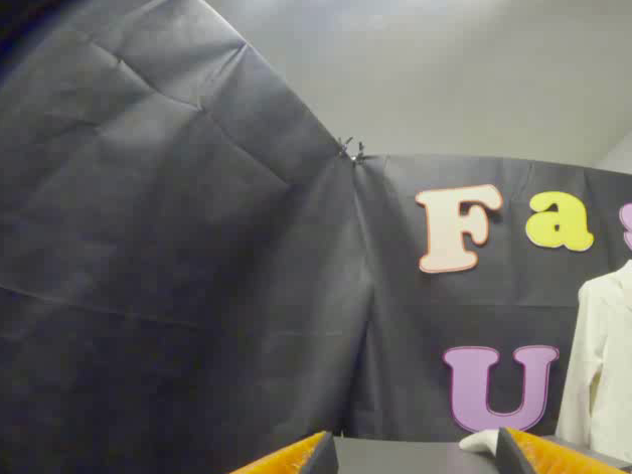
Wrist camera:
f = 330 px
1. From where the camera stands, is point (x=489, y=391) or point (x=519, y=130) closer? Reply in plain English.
Point (x=489, y=391).
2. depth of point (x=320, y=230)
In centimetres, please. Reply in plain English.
That's 85.7cm.
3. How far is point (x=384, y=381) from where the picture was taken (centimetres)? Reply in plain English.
76.1cm or so.
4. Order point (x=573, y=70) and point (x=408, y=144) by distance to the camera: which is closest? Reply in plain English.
Point (x=573, y=70) is closer.
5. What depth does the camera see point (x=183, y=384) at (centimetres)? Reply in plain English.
43.1cm from the camera.
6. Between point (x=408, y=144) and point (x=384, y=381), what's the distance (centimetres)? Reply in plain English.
Estimated: 207.9cm.
